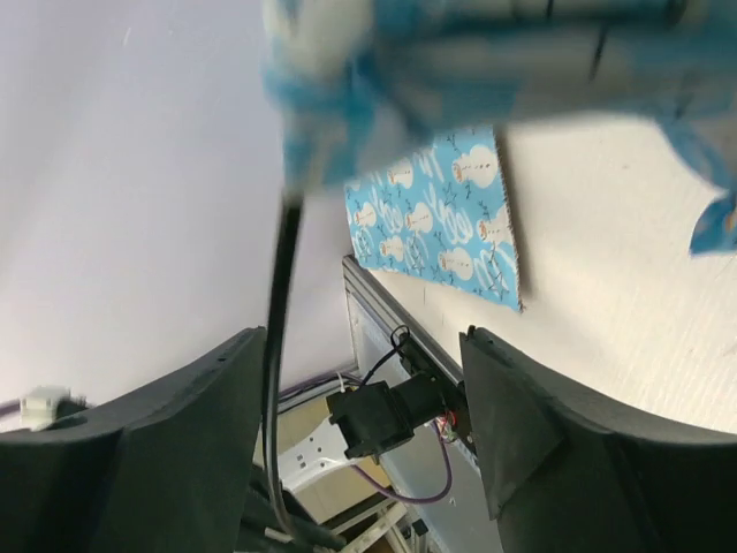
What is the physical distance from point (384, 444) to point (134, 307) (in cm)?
43.3

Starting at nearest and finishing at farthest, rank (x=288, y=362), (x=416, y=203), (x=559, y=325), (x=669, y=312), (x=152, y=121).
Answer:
1. (x=669, y=312)
2. (x=559, y=325)
3. (x=416, y=203)
4. (x=152, y=121)
5. (x=288, y=362)

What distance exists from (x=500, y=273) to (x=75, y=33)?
51.5 cm

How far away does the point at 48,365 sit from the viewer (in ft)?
2.190

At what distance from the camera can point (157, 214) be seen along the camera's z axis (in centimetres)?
62.6

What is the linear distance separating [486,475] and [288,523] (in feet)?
0.577

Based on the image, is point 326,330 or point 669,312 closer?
point 669,312

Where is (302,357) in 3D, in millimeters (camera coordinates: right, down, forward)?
(-135, 155, 915)

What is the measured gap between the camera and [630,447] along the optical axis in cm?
5.4

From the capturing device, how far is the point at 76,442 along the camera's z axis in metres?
0.051

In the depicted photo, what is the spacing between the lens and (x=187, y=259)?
684mm

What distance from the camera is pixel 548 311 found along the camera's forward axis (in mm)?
374

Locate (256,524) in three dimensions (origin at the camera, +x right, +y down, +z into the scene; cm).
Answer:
(-6.6, 14.3, 26.1)

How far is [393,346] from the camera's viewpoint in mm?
689

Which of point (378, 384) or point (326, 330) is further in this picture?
point (326, 330)

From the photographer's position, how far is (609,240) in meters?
0.302

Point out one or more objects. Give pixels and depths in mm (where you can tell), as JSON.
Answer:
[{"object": "flat mat", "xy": [443, 225], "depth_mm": 451}, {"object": "tent cloth", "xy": [518, 52]}]

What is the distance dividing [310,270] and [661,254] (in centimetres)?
61.1
